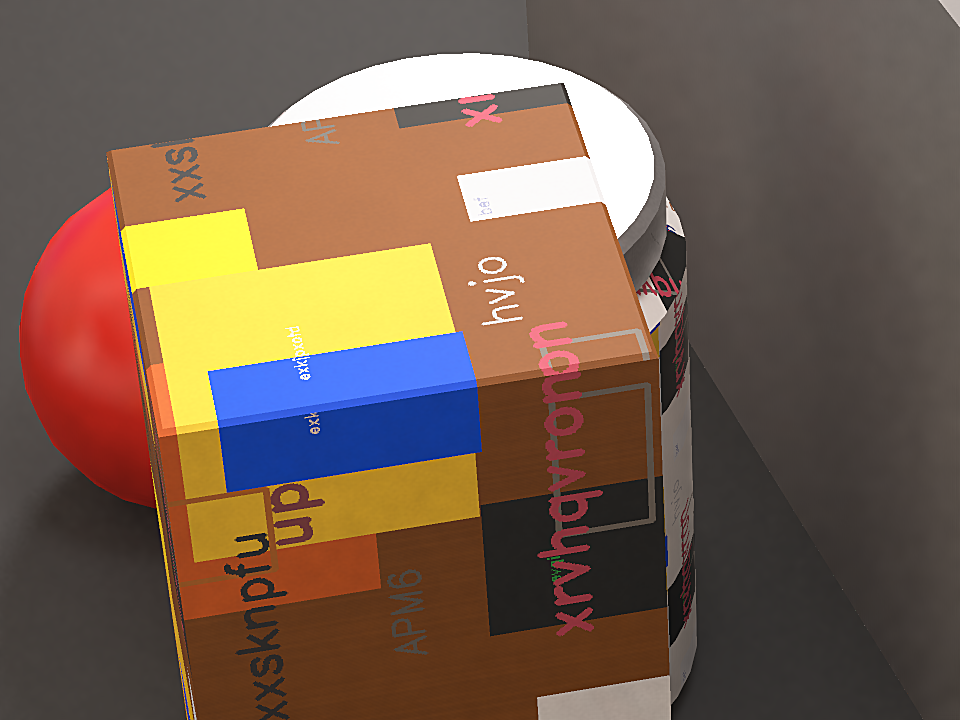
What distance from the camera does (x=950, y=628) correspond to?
2.465 ft

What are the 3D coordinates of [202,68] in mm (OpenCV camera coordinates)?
(-67, -71, 966)

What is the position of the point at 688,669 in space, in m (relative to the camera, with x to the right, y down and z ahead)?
(0.041, 0.061, 0.785)

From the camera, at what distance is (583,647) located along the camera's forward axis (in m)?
0.618

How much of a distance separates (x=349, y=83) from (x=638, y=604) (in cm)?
16.7

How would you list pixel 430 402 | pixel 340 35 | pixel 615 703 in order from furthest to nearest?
1. pixel 340 35
2. pixel 615 703
3. pixel 430 402

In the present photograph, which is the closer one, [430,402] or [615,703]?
[430,402]

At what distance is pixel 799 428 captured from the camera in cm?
81.2

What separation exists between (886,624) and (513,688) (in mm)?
184

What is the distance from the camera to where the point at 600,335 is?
58.8cm

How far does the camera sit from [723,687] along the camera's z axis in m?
0.792

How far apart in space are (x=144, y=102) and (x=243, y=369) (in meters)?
0.378

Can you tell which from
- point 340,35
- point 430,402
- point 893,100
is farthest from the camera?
point 340,35

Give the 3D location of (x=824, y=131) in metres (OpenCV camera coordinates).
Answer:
(0.065, -0.043, 0.749)

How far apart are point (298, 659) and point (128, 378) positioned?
0.198 meters

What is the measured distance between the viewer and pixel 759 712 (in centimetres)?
78.6

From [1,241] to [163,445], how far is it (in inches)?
13.67

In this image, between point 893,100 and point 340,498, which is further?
point 893,100

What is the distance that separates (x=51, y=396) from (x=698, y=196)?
14.2cm

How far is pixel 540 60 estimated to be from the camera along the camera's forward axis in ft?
3.077

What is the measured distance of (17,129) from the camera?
3.120 ft

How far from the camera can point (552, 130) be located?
2.061ft
